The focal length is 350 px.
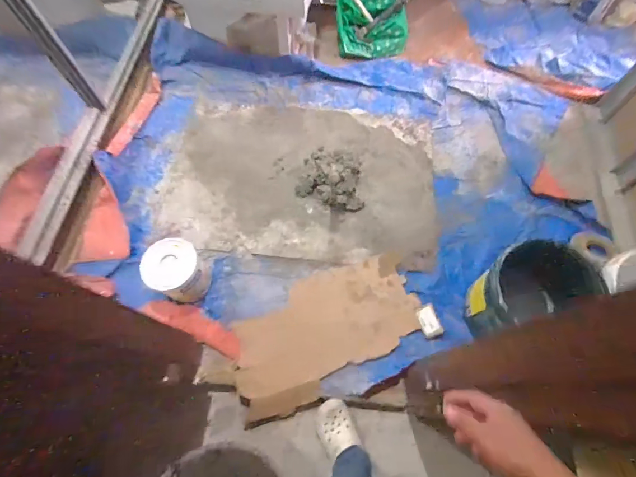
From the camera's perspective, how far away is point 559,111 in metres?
1.648

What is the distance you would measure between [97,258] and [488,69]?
6.476ft

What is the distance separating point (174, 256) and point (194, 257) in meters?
0.061

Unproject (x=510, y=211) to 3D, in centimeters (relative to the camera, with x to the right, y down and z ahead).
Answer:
(81.9, -11.5, 150.3)

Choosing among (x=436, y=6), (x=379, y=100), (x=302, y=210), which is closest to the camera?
(x=302, y=210)

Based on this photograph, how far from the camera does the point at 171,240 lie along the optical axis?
1125mm

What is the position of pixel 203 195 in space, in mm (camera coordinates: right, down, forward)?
(-486, -182, 1504)

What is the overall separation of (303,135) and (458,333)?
1.110m

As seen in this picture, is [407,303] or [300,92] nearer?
[407,303]

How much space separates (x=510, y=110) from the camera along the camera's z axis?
1.647 m

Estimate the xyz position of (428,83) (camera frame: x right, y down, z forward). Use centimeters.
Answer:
(52.9, -74.1, 169.4)

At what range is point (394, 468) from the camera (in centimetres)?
113.0

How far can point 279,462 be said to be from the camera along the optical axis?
3.700 feet

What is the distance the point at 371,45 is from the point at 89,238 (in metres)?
1.527

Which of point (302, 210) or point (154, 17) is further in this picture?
point (154, 17)

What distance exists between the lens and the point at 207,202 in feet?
4.885

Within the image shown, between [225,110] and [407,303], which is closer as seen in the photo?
[407,303]

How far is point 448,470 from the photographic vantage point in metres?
1.096

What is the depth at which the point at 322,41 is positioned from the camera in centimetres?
182.4

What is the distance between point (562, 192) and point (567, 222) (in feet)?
0.564

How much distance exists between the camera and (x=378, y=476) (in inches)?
44.34

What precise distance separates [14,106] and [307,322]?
160.1 centimetres

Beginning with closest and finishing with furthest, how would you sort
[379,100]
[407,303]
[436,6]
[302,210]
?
1. [407,303]
2. [302,210]
3. [379,100]
4. [436,6]
